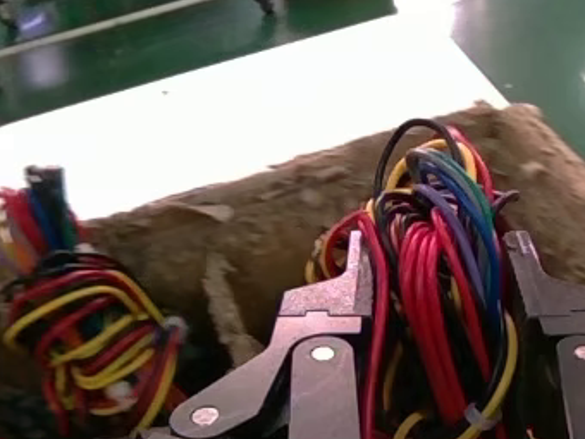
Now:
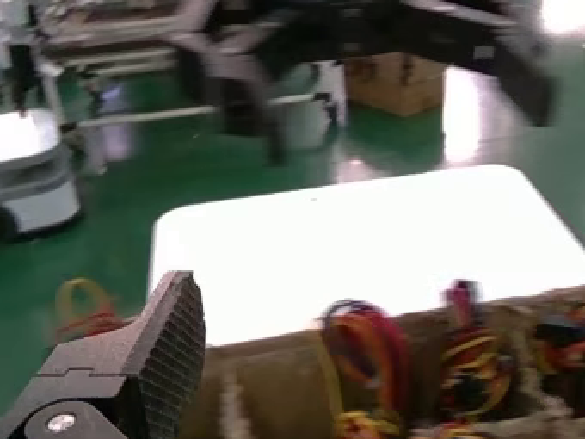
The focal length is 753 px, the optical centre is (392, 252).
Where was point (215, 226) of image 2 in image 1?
[34, 144]
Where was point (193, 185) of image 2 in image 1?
hidden
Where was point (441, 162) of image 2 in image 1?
hidden
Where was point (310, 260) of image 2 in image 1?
[147, 171]
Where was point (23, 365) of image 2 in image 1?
out of view
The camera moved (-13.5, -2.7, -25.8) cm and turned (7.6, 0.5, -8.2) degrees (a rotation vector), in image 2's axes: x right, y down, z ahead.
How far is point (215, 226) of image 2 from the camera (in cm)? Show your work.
Same point in image 1: (34, 144)
Lens distortion: small
With the camera's turn undone = (34, 144) rotated by (-7.6, -0.5, 8.2) degrees = (43, 194)
Parallax in x = 43 − 215 = -172 px
Pixels from centre = 43 − 392 = -349 px
Depth = (focal length × move right − pixels from centre × move ahead) ÷ parallax = (753 × (-13.5) − (-349) × (-25.8)) ÷ (-172) = (-10165.5 − 9004.2) ÷ (-172) = -19169.7 ÷ (-172) = 111.5 cm
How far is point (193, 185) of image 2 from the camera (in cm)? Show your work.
Same point in image 1: hidden, so can't triangulate
Estimated depth ≈ 277.1 cm
